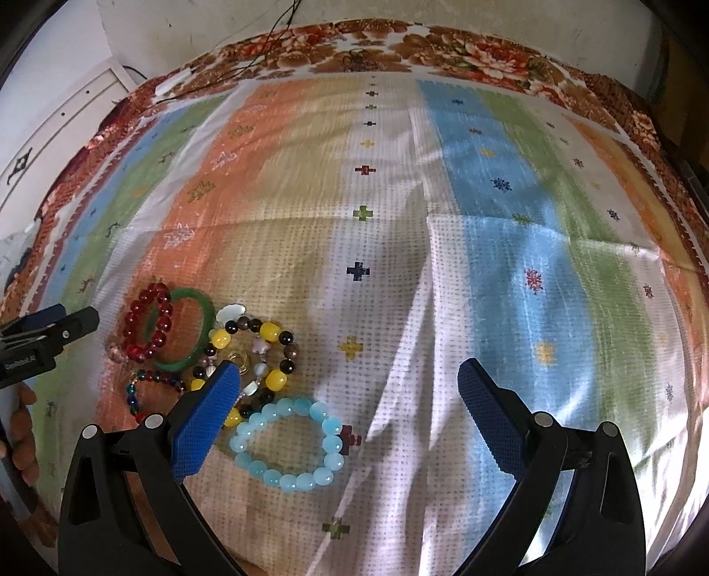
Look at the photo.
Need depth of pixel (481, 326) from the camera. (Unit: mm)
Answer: 167
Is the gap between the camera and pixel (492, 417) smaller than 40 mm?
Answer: Nope.
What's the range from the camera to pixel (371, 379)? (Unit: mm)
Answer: 157
